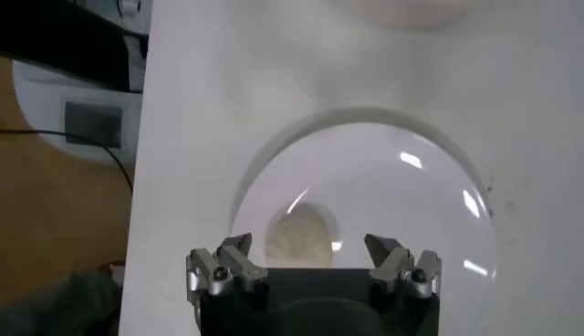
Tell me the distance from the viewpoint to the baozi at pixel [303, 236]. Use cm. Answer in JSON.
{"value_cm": 36.1}

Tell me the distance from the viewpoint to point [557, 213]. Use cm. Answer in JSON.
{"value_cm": 37.4}

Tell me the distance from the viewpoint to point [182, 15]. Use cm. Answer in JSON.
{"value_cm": 37.0}

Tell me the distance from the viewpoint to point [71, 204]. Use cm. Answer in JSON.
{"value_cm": 111.0}

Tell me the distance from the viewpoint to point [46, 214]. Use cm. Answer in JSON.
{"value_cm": 111.3}

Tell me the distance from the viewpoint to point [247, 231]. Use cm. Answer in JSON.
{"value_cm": 34.7}

